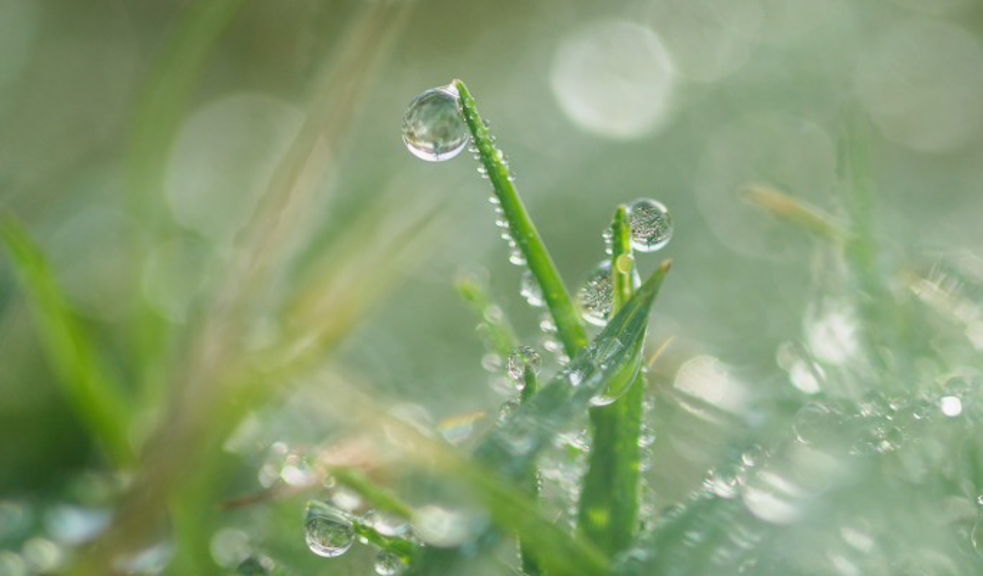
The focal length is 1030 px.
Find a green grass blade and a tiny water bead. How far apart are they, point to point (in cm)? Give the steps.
Green grass blade: pixel (615, 430), depth ≈ 3.2 cm
Tiny water bead: pixel (434, 125), depth ≈ 3.8 cm
Difference across the image ≈ 1.2 cm
Depth difference = 3.8 - 3.2 = 0.6 cm
Straight-line distance = sqrt(difference across the image^2 + depth difference^2) = sqrt(1.2^2 + 0.6^2) = 1.3 cm
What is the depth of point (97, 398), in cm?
4.4
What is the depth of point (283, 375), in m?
0.04
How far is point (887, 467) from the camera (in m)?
0.03
